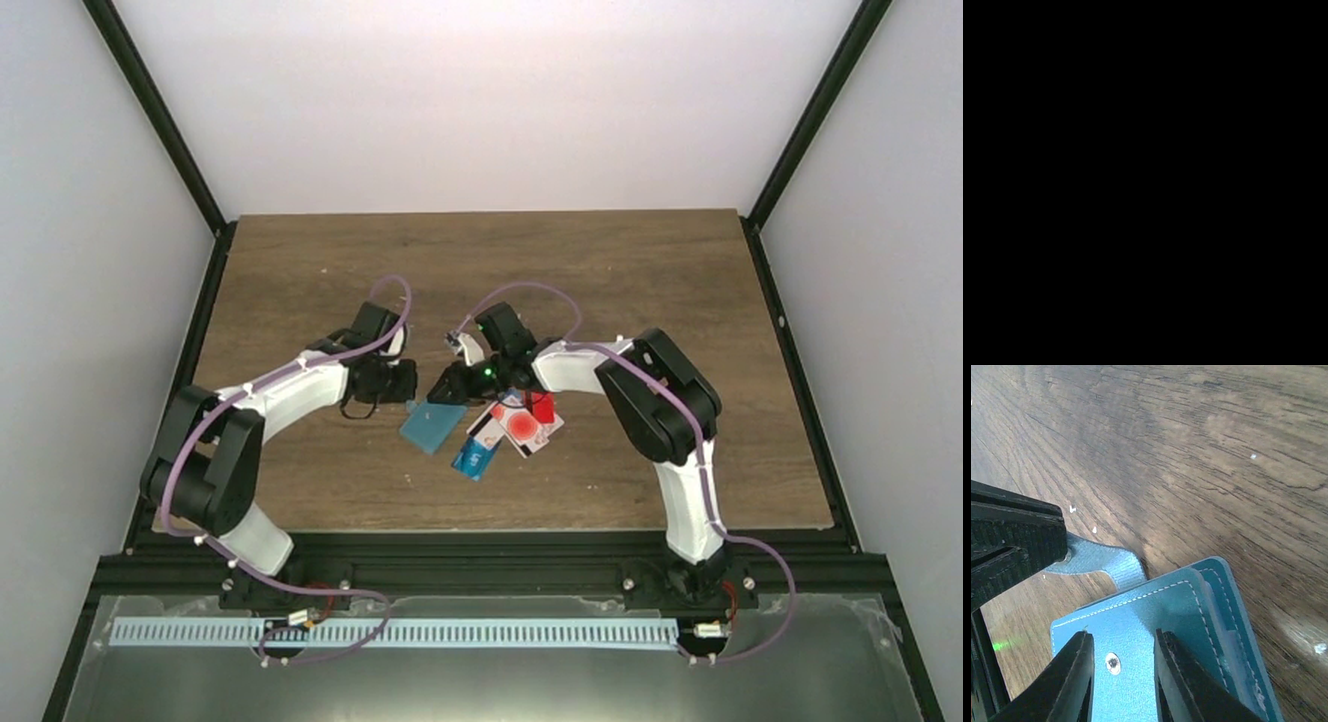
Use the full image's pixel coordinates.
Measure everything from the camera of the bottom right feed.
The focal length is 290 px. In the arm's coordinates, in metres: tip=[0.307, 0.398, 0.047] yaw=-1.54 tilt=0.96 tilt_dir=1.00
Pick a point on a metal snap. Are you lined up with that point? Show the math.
Metal snap: at (1114, 665)
Going straight down, the gripper lands at: (1149, 641)
Gap right in the image ~ -0.019 m
Gap up in the image ~ -0.013 m
Image right, in the arm's axes = (cos(yaw), sin(yaw)) = (cos(-1.54), sin(-1.54)) = (0.031, -1.000)
Image up, in the arm's axes = (-sin(yaw), cos(yaw)) = (1.000, 0.031)
Move = gap right * image right + gap up * image up = -0.019 * (0.031, -1.000) + (-0.013) * (1.000, 0.031) = (-0.014, 0.019) m
New position = tip + move = (0.307, 0.398) + (-0.014, 0.019) = (0.293, 0.417) m
Length of the move = sqrt((-0.014)**2 + 0.019**2) = 0.024 m
Lined up (within 0.02 m)? 0.024 >= 0.02, so no
